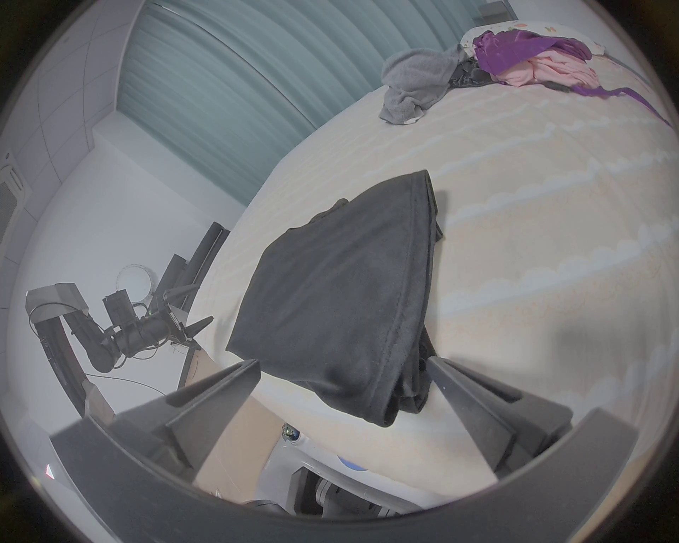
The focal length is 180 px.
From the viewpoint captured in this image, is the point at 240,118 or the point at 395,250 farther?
the point at 240,118

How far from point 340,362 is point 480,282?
110 mm

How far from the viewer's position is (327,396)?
0.367 feet

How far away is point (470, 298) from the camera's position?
0.11 metres

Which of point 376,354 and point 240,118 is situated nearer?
point 376,354

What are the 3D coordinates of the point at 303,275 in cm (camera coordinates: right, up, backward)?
(-4.0, -0.4, -20.7)

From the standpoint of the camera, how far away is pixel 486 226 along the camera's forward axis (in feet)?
0.39

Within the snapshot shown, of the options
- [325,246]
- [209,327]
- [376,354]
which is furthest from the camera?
[209,327]

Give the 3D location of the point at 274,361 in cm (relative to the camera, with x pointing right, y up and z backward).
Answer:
(-6.3, -8.7, -16.3)

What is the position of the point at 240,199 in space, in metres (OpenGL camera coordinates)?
(-1.402, 1.039, -2.326)

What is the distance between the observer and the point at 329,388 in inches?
4.41

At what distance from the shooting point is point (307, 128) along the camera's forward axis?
136.6 centimetres

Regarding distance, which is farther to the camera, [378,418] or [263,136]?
[263,136]

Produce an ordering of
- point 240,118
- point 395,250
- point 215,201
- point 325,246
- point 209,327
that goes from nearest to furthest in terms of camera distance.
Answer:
1. point 395,250
2. point 325,246
3. point 209,327
4. point 240,118
5. point 215,201

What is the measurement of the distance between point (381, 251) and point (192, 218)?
2690 mm

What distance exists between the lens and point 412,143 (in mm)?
239

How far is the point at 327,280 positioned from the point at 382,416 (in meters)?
0.12

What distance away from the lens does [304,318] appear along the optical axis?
165 mm

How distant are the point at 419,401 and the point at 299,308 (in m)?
0.13

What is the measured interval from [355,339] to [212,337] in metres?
0.44

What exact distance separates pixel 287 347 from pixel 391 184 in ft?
0.61

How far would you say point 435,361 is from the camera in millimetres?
83

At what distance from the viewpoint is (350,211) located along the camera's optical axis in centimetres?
19.6
